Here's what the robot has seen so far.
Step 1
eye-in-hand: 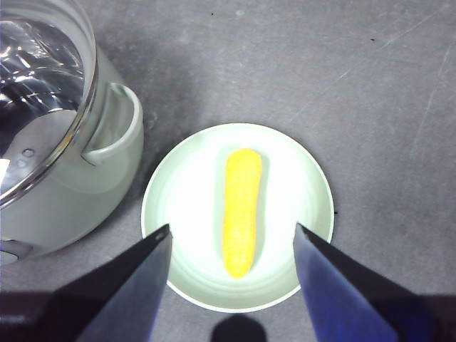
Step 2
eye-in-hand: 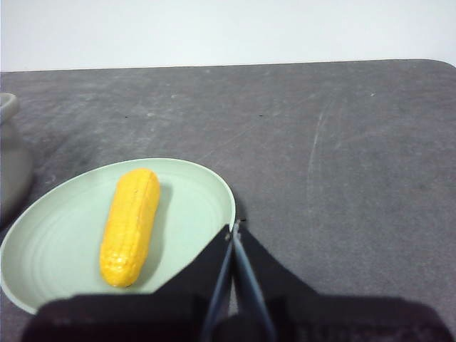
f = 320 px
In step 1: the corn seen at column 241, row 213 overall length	13.1 cm
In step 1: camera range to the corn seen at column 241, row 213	31.7 cm
